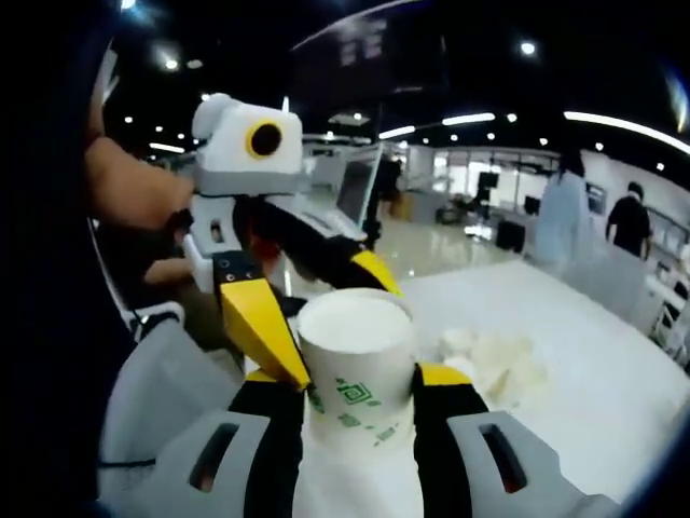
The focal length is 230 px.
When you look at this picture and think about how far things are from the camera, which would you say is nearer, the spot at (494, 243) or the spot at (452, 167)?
the spot at (494, 243)
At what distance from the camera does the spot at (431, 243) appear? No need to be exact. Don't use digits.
four hundred seven centimetres
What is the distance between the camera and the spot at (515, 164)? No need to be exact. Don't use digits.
four hundred centimetres
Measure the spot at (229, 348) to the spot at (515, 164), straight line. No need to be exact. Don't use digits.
five hundred ninety-four centimetres
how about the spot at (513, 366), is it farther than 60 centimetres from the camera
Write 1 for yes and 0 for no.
0
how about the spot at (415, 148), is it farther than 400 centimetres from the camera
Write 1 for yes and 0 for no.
1
